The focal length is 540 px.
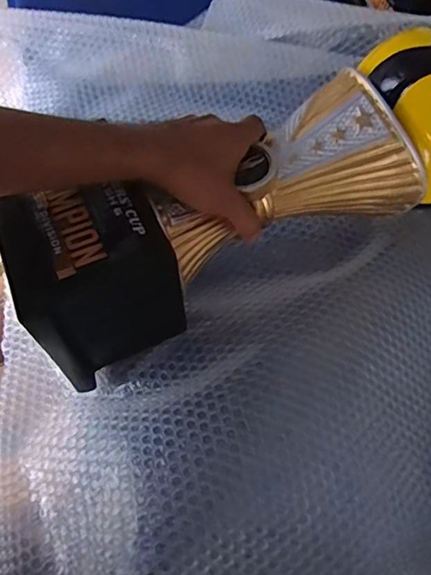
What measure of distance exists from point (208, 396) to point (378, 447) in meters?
0.17

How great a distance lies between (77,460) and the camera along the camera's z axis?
18.95 inches

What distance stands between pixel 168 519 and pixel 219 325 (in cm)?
20.3

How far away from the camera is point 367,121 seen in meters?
0.50

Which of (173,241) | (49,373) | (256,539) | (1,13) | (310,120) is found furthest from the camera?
(1,13)

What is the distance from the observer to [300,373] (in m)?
0.49

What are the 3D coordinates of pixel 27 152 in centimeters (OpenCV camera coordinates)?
(-13.2, -9.4, 37.3)

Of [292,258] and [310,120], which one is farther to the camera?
[292,258]

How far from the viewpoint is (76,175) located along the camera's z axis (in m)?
0.40

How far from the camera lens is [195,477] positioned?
17.04 inches

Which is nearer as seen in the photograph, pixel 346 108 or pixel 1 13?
pixel 346 108

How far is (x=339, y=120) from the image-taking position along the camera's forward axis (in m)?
0.50

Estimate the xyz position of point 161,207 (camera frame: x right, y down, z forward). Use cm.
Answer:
(-4.7, -6.9, 46.5)

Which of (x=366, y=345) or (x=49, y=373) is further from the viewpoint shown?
(x=49, y=373)

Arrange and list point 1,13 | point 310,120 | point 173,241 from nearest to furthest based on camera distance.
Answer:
point 173,241
point 310,120
point 1,13

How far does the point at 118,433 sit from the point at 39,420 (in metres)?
0.11

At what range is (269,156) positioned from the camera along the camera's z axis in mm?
504

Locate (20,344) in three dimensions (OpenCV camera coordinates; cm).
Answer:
(-22.6, 6.6, 61.9)

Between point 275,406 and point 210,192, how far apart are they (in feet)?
0.64

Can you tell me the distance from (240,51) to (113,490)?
1.968 ft

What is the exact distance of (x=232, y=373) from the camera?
49.5 centimetres

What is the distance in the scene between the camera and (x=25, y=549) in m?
0.45

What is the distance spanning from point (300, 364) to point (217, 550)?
0.17m
